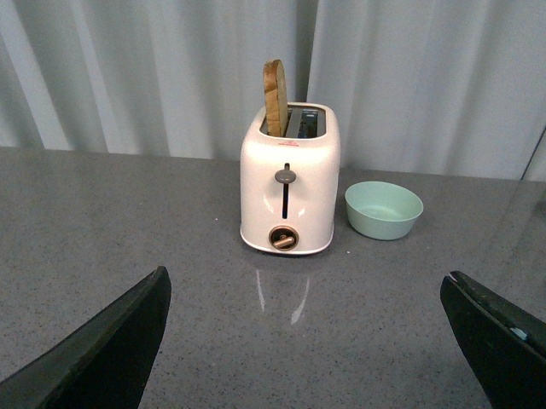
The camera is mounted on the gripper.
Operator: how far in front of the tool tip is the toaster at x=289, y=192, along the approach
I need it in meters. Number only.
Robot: 0.285
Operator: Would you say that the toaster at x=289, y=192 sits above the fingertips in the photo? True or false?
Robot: true
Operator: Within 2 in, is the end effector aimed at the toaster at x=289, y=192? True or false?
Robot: false
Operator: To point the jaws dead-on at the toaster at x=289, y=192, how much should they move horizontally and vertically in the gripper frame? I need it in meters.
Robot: right by 0.012 / down by 0.117
